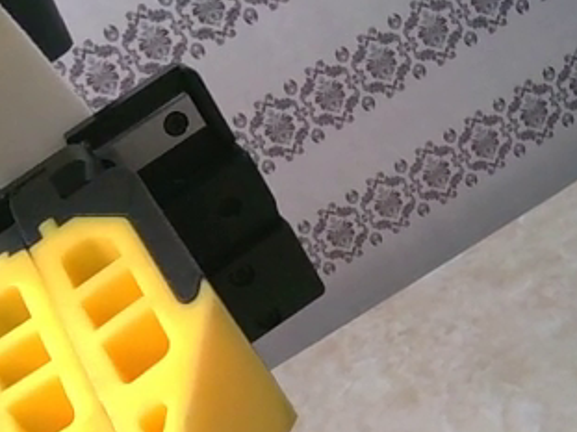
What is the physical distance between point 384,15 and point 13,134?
2.053ft

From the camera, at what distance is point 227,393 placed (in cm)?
11.5

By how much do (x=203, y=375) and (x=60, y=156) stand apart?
0.226ft

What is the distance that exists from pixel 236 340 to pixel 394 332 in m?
0.604

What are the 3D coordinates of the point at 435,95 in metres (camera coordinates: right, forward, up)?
(0.149, 0.777, 0.122)

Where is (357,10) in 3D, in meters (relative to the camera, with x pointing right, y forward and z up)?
(0.065, 0.737, 0.198)

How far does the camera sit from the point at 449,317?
682 mm

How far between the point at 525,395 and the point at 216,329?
1.591 ft

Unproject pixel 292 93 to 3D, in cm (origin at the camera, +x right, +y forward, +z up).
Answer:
(0.2, 74.4, 12.0)

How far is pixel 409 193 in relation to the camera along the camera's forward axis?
79.9 centimetres

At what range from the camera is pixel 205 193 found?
0.575ft

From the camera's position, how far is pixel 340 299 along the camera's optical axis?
32.07 inches

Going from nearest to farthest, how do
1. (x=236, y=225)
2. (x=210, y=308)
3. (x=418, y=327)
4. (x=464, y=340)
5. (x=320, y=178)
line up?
1. (x=210, y=308)
2. (x=236, y=225)
3. (x=464, y=340)
4. (x=418, y=327)
5. (x=320, y=178)

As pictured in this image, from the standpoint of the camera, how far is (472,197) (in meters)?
0.815

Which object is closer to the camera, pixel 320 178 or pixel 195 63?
pixel 195 63

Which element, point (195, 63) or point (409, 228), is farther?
point (409, 228)

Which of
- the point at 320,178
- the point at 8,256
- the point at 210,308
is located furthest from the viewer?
the point at 320,178

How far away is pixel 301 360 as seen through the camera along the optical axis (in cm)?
74.7

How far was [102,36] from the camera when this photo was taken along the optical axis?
0.689m

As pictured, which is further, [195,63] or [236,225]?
[195,63]

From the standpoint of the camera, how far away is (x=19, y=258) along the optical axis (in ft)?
0.447

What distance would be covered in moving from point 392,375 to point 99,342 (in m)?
0.559

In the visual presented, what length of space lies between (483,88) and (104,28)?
15.21 inches
